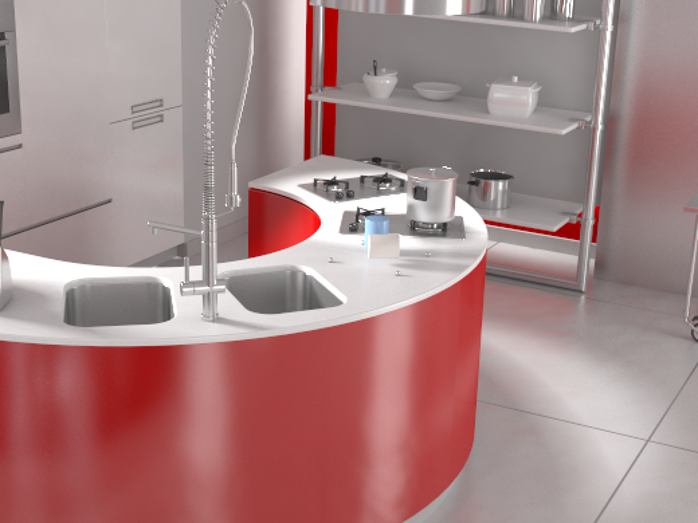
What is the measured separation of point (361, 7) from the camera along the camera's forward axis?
4114 millimetres

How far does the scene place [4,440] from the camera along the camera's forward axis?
3.39m

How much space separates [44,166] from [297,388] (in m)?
2.61

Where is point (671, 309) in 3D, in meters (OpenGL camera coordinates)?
(1.70, -0.25, -6.16)

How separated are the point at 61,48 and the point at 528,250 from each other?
2962 mm

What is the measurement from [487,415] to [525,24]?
6.81ft

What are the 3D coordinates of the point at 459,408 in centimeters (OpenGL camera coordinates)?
(38, -51, -409)

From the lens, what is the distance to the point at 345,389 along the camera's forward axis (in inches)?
140

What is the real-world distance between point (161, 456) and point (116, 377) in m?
0.27

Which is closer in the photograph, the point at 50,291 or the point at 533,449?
the point at 50,291

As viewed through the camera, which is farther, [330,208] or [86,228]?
[86,228]

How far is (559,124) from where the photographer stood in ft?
19.9

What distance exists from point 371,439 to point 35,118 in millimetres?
2633

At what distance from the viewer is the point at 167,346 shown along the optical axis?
10.8 feet

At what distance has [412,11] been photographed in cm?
409

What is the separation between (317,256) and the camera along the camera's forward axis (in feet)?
13.1

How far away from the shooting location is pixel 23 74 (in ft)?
17.7

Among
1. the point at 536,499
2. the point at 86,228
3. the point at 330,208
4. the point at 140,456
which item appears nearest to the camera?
the point at 140,456

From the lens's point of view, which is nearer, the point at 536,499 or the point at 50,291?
the point at 50,291

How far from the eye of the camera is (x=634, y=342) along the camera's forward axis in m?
5.70

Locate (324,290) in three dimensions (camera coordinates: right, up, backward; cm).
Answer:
(-8, -9, -379)

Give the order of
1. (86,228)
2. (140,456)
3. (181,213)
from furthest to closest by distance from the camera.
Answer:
(181,213) → (86,228) → (140,456)

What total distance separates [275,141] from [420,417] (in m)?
3.82
